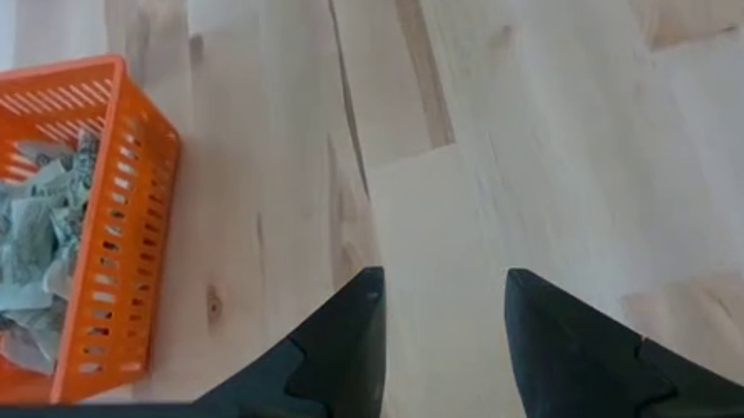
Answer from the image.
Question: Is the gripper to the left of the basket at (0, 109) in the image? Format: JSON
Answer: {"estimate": false}

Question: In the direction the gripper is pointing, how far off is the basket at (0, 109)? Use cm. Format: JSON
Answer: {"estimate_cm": 17.8}

